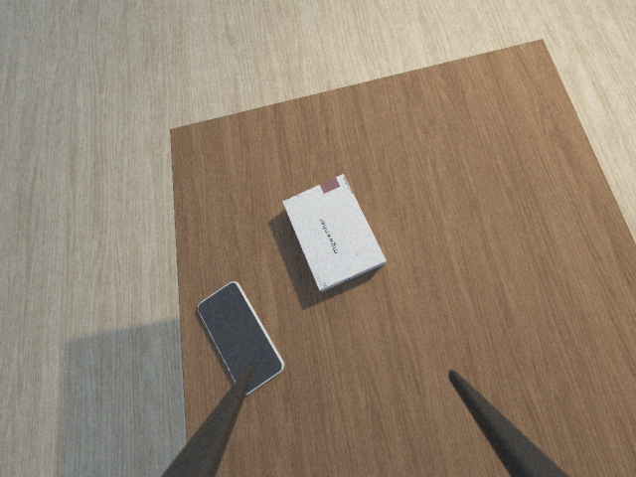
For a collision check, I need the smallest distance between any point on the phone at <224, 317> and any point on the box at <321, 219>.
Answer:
10.0 centimeters
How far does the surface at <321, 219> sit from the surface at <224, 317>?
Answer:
20.7 centimeters
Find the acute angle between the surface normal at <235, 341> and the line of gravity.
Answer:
0°
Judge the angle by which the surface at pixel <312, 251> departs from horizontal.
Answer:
0°
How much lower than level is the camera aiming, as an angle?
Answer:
75°
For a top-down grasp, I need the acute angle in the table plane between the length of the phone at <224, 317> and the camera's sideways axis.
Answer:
56°
